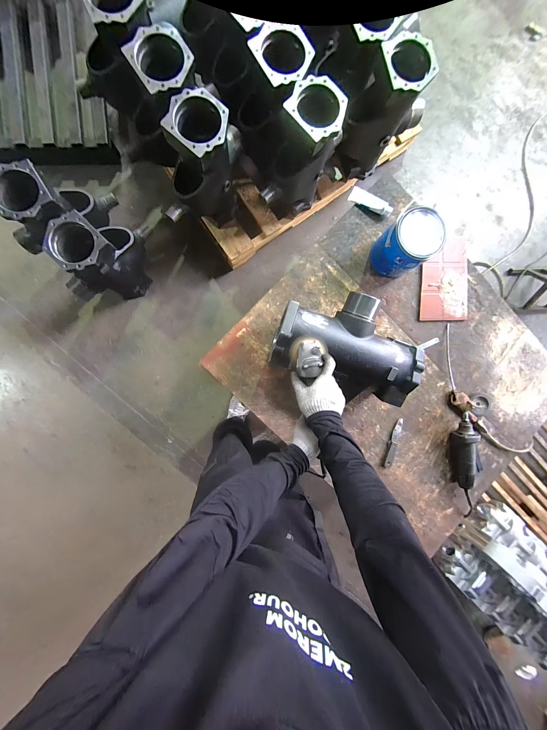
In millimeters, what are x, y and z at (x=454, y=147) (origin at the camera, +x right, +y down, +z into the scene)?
(1103, -1324, 1462)

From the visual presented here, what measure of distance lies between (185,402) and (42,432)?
31.73 inches

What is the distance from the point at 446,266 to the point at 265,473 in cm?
94.8

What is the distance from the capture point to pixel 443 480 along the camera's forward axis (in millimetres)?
882

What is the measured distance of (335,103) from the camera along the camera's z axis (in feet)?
2.585

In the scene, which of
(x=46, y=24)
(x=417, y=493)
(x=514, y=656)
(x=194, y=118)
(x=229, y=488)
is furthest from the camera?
(x=514, y=656)

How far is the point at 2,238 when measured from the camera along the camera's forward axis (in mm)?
1142

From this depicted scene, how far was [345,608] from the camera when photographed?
0.944 feet

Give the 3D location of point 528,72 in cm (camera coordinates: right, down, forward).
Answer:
(161.5, -185.2, 152.0)

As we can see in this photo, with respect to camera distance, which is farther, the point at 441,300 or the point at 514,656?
the point at 514,656

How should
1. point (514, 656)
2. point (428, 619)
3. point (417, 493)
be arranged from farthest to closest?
point (514, 656) > point (417, 493) > point (428, 619)

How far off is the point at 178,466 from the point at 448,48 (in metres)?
2.938

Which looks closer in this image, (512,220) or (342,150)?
(342,150)

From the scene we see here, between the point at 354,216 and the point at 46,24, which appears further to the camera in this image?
the point at 46,24

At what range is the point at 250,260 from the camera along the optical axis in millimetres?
1297

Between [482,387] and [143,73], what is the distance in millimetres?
1529

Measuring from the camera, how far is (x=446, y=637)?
230 millimetres

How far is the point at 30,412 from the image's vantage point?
1287mm

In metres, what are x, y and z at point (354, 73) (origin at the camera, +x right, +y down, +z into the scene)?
(0.305, -1.094, 0.902)

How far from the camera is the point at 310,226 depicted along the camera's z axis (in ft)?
4.412

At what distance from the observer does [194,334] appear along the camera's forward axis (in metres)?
1.322

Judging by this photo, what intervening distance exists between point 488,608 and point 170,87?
2391mm

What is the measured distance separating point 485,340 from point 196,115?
4.120 feet
